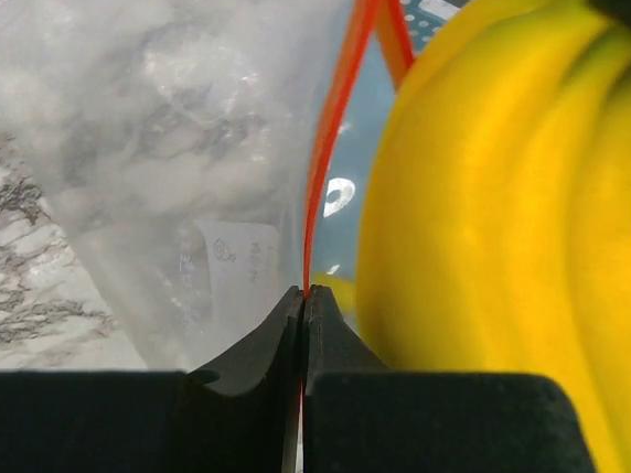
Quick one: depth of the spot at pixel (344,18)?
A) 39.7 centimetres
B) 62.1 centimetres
A) 39.7 centimetres
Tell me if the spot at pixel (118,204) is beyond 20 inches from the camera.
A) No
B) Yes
A) No
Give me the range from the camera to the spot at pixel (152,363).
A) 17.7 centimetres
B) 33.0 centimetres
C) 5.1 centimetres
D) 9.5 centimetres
B) 33.0 centimetres
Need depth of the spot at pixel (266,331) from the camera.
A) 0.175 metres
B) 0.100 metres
B) 0.100 metres
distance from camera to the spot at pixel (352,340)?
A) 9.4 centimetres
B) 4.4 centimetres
A) 9.4 centimetres
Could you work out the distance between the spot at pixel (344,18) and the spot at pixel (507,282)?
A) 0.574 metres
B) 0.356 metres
B) 0.356 metres
